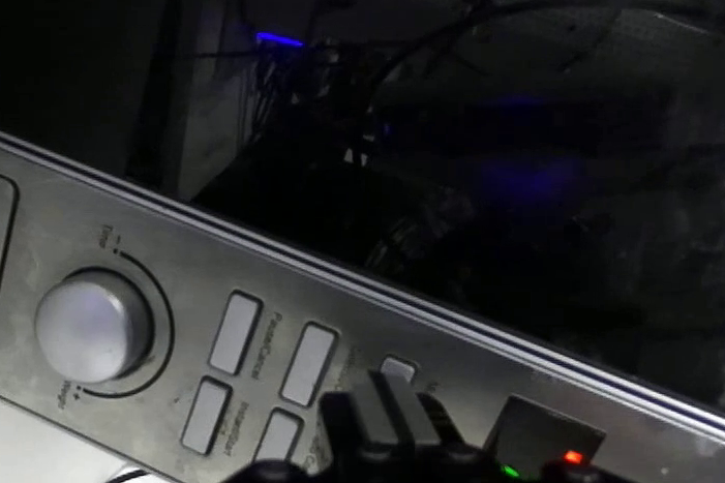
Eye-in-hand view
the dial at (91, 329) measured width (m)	0.03
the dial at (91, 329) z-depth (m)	0.21
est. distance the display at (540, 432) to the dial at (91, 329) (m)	0.12
